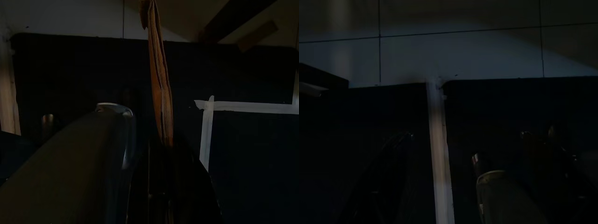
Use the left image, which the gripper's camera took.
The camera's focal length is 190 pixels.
The distance from the spot at column 202, row 127 to the thin brown cardboard strip near column 157, row 70 is 584 millimeters.
The thin brown cardboard strip near column 157, row 70 lies at roughly 85 millimeters from the camera.
The range from the camera to the spot at column 8, row 179 is 104 millimeters.
